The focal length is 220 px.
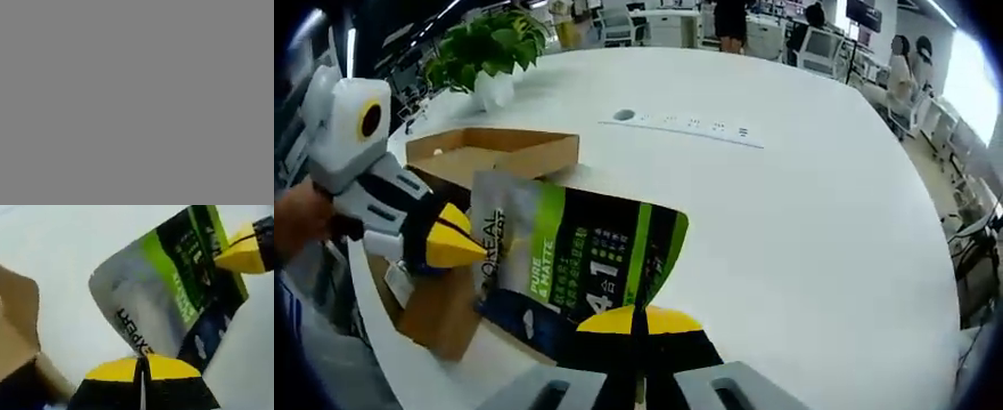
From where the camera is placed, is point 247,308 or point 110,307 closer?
point 110,307

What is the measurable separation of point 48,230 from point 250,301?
0.30 m

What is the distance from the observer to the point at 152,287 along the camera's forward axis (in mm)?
142

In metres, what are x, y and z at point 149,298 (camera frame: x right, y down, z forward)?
(0.008, -0.006, 0.141)

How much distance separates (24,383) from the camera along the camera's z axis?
0.11 metres

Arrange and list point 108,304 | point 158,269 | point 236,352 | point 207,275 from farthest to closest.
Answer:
point 236,352
point 207,275
point 158,269
point 108,304

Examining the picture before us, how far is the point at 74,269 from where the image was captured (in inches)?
10.00

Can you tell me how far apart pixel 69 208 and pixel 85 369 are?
249mm

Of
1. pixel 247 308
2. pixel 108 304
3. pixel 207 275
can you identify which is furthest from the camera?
pixel 247 308

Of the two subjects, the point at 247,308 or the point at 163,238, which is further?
the point at 247,308

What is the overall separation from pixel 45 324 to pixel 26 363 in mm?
113

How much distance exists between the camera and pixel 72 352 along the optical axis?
0.20 metres

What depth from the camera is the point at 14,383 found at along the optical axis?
4.16 inches

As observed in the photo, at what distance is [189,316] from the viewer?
0.549 feet

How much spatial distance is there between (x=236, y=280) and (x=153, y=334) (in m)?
0.12

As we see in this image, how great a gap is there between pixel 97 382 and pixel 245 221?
0.47 metres

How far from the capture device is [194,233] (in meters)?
0.17

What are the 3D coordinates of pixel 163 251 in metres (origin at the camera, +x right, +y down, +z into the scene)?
(0.019, -0.039, 0.149)

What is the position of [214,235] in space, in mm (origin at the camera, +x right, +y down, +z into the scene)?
(71, -64, 185)

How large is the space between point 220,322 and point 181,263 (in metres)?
0.08

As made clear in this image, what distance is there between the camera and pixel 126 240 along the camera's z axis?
29.9 cm

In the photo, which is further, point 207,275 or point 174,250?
point 207,275

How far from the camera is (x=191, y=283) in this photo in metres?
0.17
